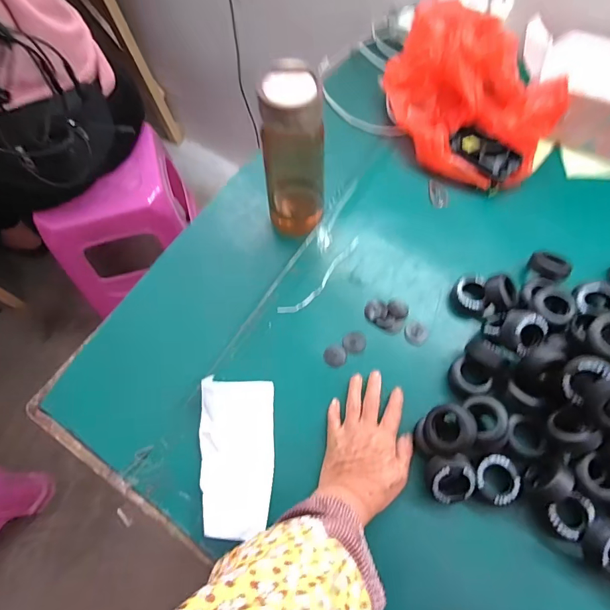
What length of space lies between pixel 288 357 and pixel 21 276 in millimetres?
1346

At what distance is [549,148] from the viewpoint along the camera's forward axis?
0.65 meters

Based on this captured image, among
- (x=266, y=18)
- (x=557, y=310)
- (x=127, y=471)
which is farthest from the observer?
(x=266, y=18)

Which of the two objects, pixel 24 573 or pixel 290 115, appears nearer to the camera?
pixel 290 115

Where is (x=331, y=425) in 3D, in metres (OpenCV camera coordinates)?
(0.030, 0.136, 0.459)

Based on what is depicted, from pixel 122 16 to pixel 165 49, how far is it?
172 mm

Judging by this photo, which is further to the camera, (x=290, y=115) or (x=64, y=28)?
(x=64, y=28)

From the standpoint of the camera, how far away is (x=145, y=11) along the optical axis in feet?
4.15

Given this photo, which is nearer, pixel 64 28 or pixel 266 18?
pixel 64 28

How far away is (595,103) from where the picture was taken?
1.914 feet

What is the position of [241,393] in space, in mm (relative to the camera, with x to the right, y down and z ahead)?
(-75, 103, 475)

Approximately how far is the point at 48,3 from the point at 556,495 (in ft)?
3.30

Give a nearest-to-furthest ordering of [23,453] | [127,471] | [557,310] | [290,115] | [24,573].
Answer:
[290,115] → [127,471] → [557,310] → [24,573] → [23,453]

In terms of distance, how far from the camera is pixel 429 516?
0.43m

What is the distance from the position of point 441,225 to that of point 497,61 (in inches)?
9.56

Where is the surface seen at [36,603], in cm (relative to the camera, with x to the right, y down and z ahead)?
(-71.5, 79.5, 108.7)

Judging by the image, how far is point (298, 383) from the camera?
1.650 feet

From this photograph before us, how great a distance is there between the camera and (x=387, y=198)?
24.51 inches

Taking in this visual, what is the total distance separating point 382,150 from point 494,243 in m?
0.23

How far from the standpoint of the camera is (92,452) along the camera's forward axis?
18.37 inches

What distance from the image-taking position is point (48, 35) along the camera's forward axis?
686 millimetres

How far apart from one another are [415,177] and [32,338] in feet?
4.26

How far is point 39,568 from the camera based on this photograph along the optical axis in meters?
1.08
